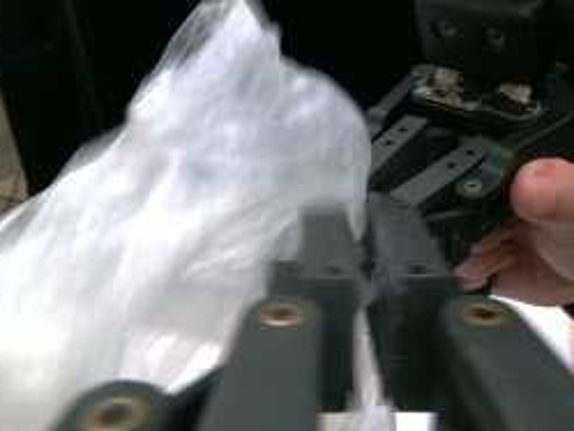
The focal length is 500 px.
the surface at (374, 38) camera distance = 1.2 metres
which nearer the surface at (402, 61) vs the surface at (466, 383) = the surface at (466, 383)
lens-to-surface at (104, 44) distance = 1.5 metres
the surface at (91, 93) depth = 1.5 metres
